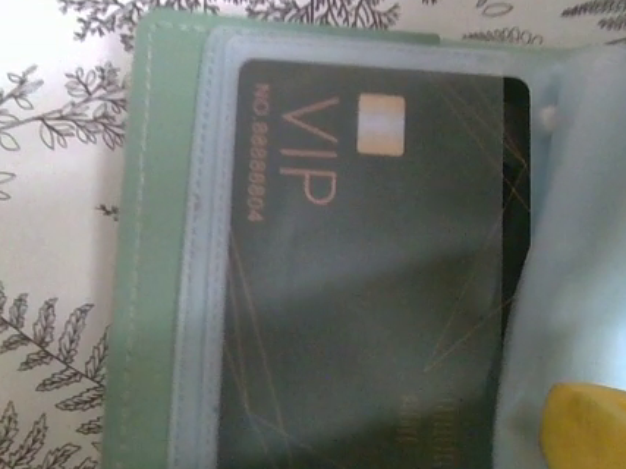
The lateral offset of the sage-green card holder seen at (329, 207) from the gripper fingertips is 1.2 cm to the right.
The forward offset of the sage-green card holder from the gripper's fingertips along the approach axis is 2.2 cm.
The left-right offset of the black VIP credit card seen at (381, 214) with respect to the end effector is 2.2 cm to the right.
Seen from the wrist camera, the sage-green card holder sits off the gripper axis vertically, at 2.7 cm up.
The distance from the camera to the black VIP credit card is 10.1 cm.
